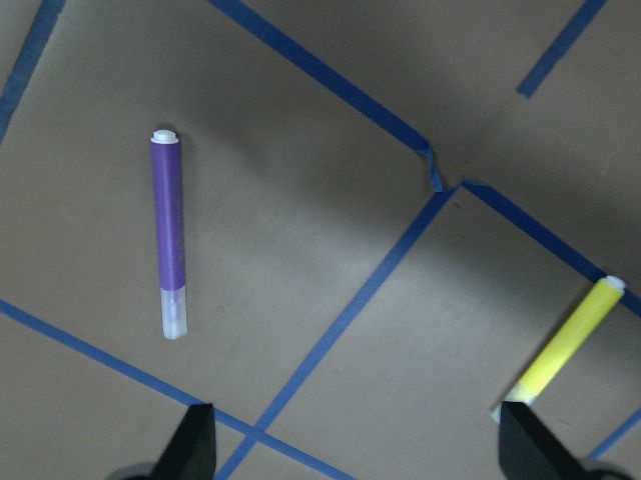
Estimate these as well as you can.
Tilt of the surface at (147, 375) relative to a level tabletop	0 deg
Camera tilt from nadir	21 deg
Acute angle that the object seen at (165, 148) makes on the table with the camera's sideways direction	86 deg
